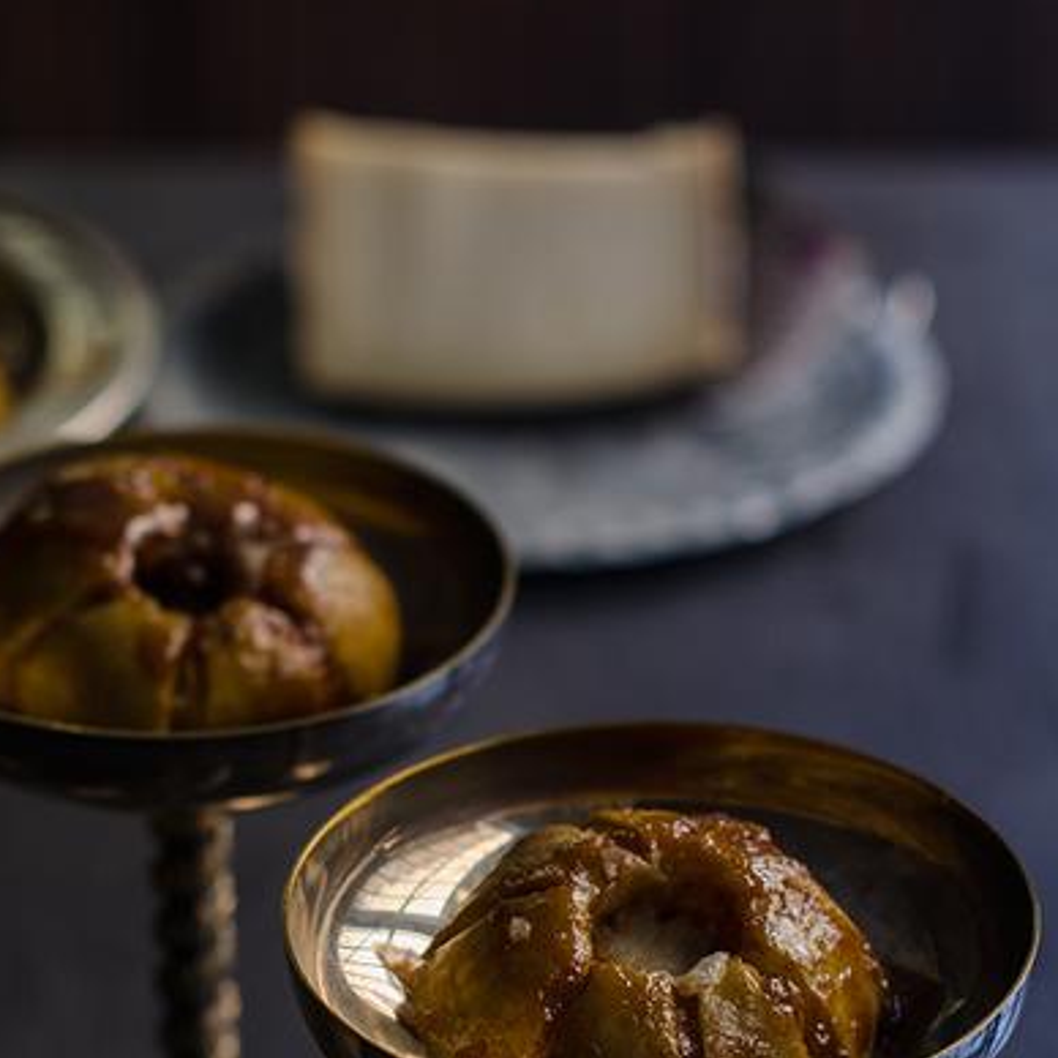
1. depth from camera for the wedge of cheese located at (x=514, y=260)
I need it in cm.
Somewhere near 103.7 cm.
2. Which lies at the greater depth: the surface at (x=47, y=661) or the surface at (x=715, y=573)?
The surface at (x=715, y=573).
3. What's the distance from my viewpoint to the surface at (x=843, y=306), in cm?
104.2 cm, roughly.
4. Which one is more in the foreground, the surface at (x=1029, y=194) or the shallow metal bowl located at (x=691, y=767)?
Looks like the shallow metal bowl located at (x=691, y=767).
